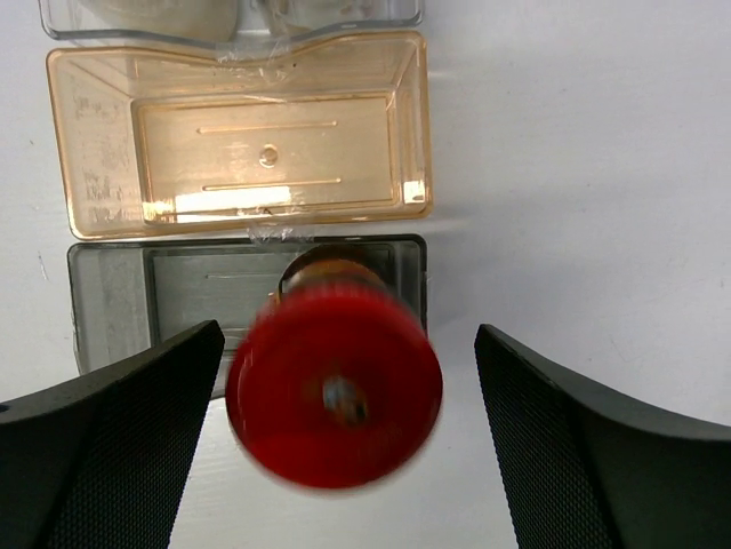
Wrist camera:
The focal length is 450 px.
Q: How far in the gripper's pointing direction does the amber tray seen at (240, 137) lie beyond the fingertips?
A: Around 13.8 centimeters forward.
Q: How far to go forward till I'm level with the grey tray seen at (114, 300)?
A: 4.9 centimeters forward.
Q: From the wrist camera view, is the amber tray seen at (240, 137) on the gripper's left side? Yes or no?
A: yes
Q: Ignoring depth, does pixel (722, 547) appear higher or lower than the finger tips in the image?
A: In the image, pixel (722, 547) appears lower than the finger tips.
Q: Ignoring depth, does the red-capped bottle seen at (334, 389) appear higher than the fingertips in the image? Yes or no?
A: No.
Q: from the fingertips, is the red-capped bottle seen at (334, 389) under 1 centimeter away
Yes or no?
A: no
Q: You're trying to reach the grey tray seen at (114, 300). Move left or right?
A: Left, no doubt.
